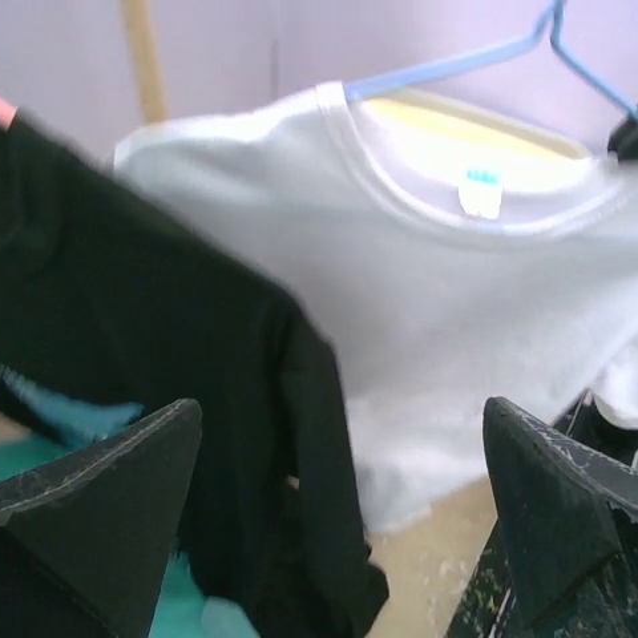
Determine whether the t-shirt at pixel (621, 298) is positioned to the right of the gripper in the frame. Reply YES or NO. YES
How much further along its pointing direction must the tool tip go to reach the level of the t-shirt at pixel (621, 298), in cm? 18.3 centimetres
